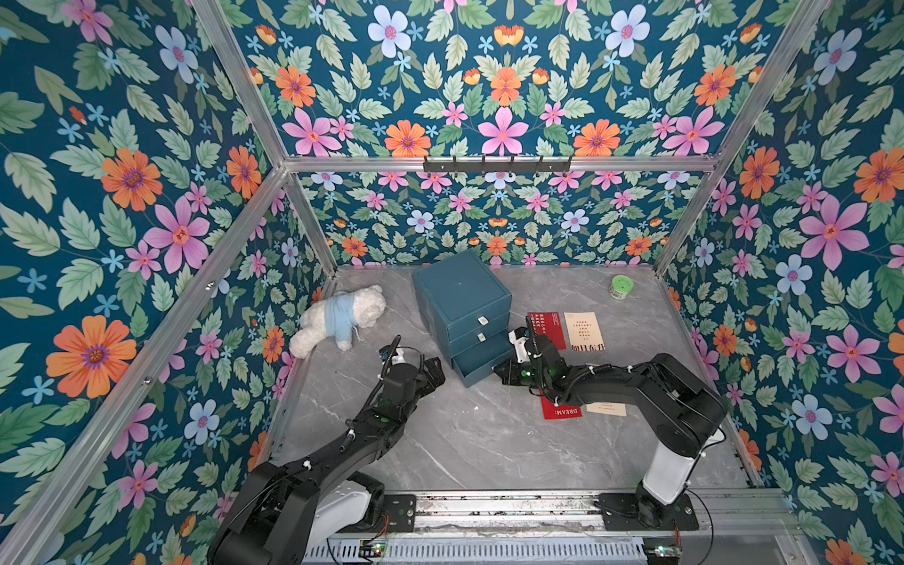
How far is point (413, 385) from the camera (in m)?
0.691
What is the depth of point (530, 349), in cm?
74.8
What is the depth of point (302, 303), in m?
1.098
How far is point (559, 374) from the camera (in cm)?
76.0
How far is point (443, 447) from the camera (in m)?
0.844
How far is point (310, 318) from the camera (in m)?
1.007
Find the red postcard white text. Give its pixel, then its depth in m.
(548, 324), 1.073 m
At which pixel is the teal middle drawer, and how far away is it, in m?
(478, 342), 0.922 m
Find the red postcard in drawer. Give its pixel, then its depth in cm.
(550, 410), 90.0 cm
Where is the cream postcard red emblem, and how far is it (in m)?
(595, 406), 0.903 m
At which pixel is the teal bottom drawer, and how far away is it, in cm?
(475, 368), 89.9 cm
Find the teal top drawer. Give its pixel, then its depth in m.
(500, 320), 0.902 m
